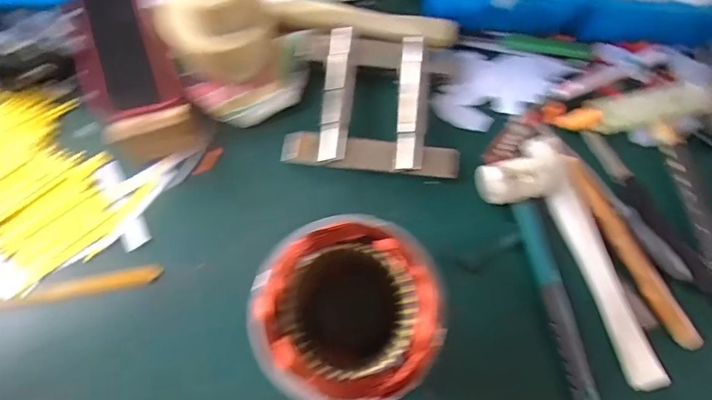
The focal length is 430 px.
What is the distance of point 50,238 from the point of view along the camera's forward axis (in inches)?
19.81

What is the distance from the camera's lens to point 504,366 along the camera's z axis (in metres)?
0.490

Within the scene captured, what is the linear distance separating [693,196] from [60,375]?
747 millimetres

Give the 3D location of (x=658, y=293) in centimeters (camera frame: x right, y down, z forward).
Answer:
(34.7, 10.7, 49.7)

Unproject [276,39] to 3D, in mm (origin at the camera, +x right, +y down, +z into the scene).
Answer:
(-98, -197, 533)

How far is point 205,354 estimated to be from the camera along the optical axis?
48.3 centimetres

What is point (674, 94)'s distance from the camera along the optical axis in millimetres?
547

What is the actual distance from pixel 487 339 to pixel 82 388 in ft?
1.447

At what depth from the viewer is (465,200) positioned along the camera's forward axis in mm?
531

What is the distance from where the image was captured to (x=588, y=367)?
475 mm

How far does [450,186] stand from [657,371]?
300 millimetres

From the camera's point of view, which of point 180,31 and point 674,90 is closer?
point 180,31

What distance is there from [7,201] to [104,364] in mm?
226

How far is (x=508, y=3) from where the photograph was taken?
519 mm

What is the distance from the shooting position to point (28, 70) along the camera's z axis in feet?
1.701

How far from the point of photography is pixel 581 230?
51.2 cm

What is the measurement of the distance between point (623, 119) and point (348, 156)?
1.180 ft

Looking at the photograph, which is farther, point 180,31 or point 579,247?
point 579,247

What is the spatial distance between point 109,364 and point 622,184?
2.061ft

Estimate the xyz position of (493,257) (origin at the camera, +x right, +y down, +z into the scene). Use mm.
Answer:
(164, 68, 517)

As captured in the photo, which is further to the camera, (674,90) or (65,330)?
(674,90)
